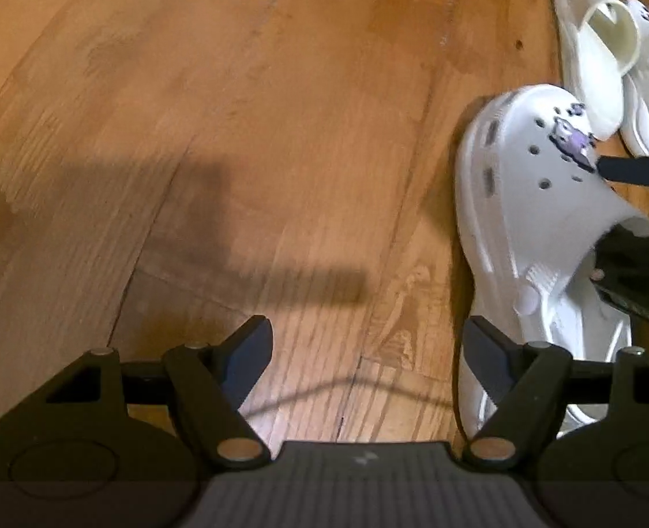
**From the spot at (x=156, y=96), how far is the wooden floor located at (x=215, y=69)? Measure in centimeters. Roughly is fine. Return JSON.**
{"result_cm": 4}

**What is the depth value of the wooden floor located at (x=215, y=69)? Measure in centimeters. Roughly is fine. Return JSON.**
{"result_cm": 24}

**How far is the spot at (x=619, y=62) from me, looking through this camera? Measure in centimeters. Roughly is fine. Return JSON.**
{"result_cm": 39}

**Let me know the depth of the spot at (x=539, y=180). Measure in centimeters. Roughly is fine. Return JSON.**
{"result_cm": 23}

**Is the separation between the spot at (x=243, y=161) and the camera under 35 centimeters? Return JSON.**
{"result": true}

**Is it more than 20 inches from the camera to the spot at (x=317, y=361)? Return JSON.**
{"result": false}

